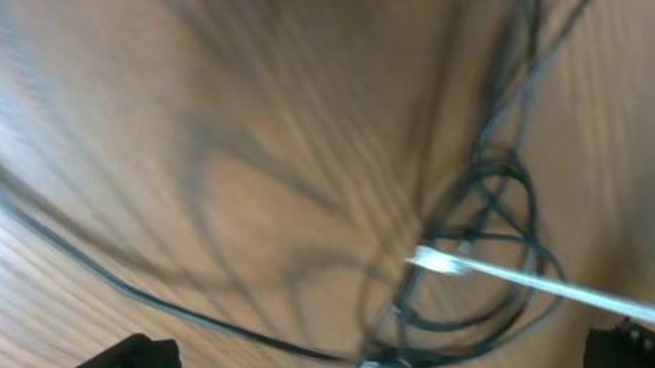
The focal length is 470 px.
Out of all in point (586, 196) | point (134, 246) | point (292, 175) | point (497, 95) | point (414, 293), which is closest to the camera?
point (134, 246)

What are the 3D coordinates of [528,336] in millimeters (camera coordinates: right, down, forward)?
(184, 140, 409)

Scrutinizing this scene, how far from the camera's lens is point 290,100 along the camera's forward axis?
239 mm

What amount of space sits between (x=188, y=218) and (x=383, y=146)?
113 millimetres

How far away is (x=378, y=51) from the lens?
0.251m

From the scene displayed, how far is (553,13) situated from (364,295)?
222 millimetres

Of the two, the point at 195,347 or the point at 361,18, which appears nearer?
the point at 361,18

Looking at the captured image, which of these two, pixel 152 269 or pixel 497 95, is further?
pixel 497 95

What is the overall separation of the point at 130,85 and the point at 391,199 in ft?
0.511

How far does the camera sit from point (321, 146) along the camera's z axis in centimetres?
25.5

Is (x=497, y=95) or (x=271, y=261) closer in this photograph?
(x=271, y=261)

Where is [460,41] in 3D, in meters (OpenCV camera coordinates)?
(0.079, -0.084, 0.271)

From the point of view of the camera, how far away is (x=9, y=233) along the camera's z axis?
0.207 metres

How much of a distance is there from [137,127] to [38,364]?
122mm

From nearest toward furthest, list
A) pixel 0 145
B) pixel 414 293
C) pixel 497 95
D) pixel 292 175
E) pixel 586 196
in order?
pixel 0 145
pixel 292 175
pixel 497 95
pixel 414 293
pixel 586 196

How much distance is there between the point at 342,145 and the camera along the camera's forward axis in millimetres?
260

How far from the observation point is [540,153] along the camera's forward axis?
1.097ft

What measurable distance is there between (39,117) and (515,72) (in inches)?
10.30

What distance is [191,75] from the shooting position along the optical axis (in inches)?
8.50

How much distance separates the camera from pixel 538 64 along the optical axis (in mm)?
304

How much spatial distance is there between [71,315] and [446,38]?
24.1 centimetres

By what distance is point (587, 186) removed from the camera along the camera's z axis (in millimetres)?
375

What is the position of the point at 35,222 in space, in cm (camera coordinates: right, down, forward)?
(-12.3, 1.7, 20.9)
